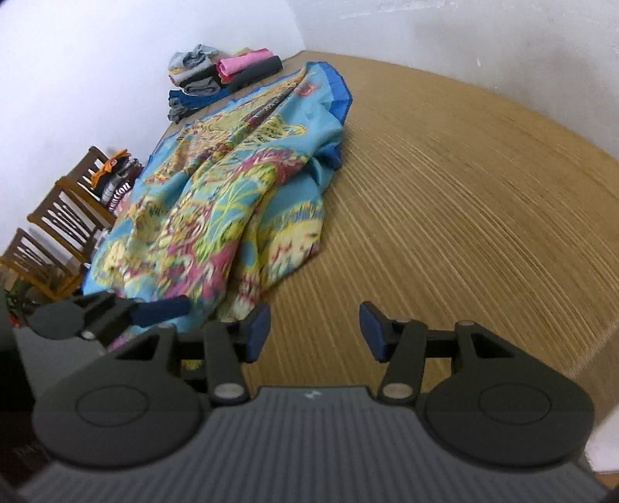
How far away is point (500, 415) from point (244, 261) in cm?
25.6

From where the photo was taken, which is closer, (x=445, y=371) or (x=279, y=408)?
(x=279, y=408)

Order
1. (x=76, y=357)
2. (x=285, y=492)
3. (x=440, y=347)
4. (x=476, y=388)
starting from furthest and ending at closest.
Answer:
(x=76, y=357)
(x=440, y=347)
(x=476, y=388)
(x=285, y=492)

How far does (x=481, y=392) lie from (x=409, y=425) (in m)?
0.021

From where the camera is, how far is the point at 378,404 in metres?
0.058

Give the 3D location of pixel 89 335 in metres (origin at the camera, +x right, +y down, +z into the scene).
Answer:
(-0.171, 0.052, 0.163)

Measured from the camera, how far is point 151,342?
8.2 cm

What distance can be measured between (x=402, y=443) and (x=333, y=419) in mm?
16

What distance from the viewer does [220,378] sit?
0.066 m

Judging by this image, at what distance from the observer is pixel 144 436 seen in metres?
0.044

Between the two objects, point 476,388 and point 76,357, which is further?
point 76,357

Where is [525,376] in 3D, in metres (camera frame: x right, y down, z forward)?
(0.056, 0.029, 0.058)

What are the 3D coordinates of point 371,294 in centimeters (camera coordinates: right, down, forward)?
(4.6, 2.2, 23.4)

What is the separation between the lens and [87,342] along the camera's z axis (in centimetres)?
15.9

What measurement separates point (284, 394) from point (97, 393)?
0.157ft

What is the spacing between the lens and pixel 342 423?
53mm

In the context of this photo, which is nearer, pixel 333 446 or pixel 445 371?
pixel 333 446

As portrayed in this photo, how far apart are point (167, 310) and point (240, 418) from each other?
216mm

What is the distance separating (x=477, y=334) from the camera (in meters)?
0.086

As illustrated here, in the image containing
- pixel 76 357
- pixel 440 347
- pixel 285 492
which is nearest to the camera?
pixel 285 492

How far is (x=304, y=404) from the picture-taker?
58 mm

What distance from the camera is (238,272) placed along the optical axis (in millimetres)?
276
